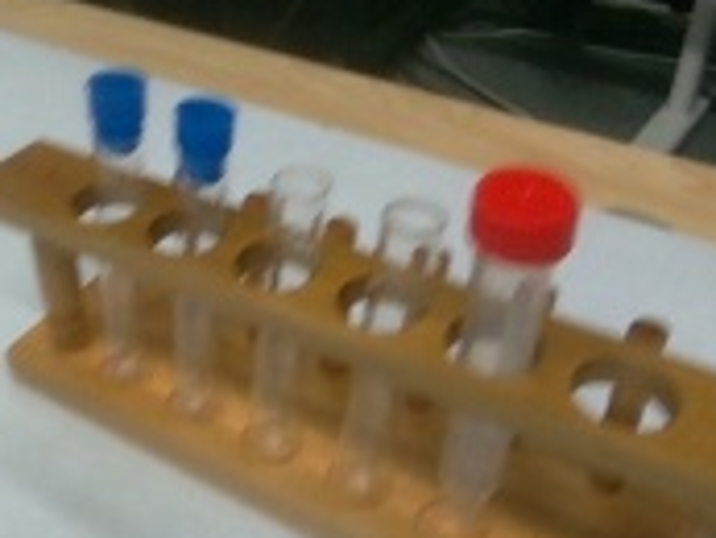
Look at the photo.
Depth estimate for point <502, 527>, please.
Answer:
26.3cm
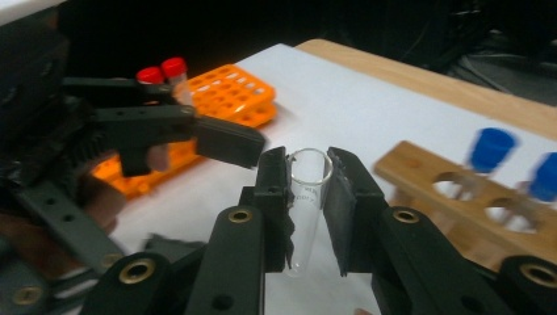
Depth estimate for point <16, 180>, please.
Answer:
10.4cm
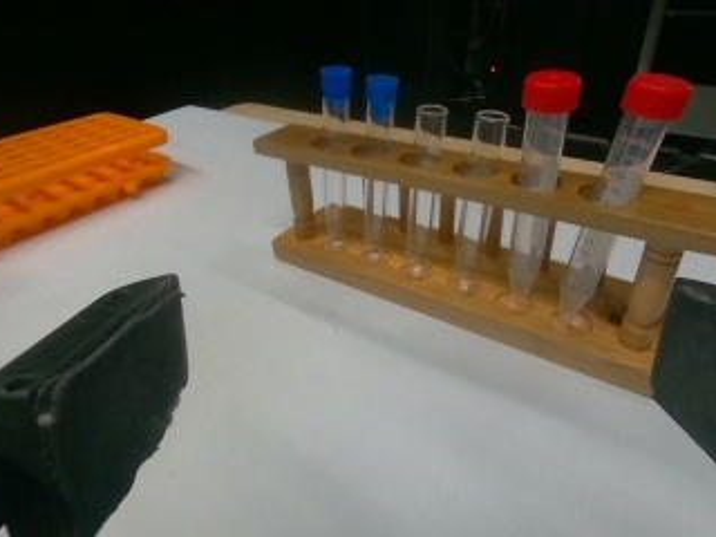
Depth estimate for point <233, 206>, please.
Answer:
41.3cm
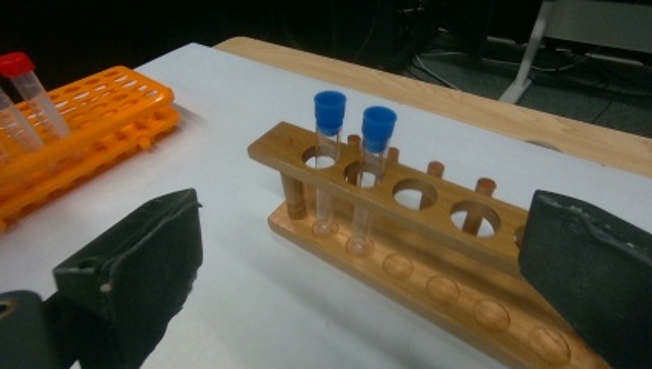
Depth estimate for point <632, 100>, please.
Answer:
141.9cm
